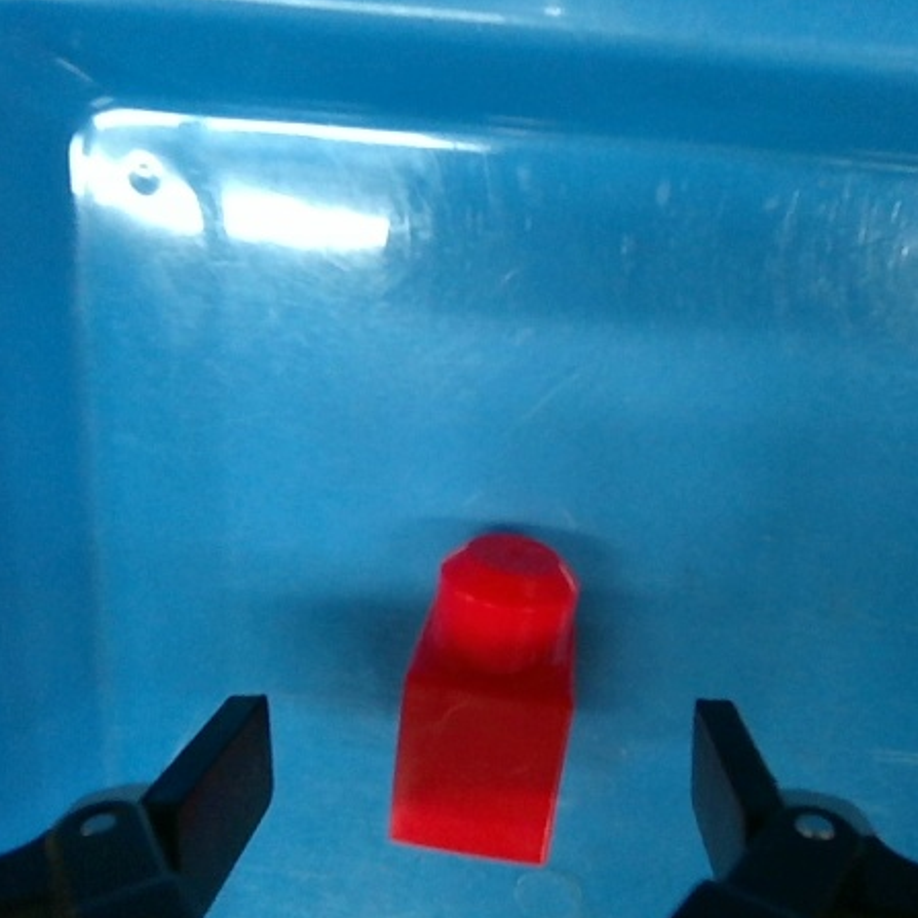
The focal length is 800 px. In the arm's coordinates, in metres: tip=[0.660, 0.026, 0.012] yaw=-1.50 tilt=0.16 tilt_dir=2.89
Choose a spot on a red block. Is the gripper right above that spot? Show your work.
Red block: at (481, 734)
Where the gripper would land: (480, 753)
Offset right in the picture ≈ 0.002 m
Offset up in the picture ≈ 0.017 m
Picture right, in the arm's axes = (cos(yaw), sin(yaw)) = (cos(-1.50), sin(-1.50)) = (0.071, -0.997)
Picture up, in the arm's axes = (-sin(yaw), cos(yaw)) = (0.997, 0.071)
Move = offset right × picture right + offset up × picture up = 0.002 × (0.071, -0.997) + 0.017 × (0.997, 0.071) = (0.017, -0.001) m
New position = tip + move = (0.660, 0.026) + (0.017, -0.001) = (0.677, 0.025) m
Length of the move = √(0.017² + (-0.001)²) = 0.017 m
Lined up (within 0.02 m)? 0.017 < 0.02, so yes
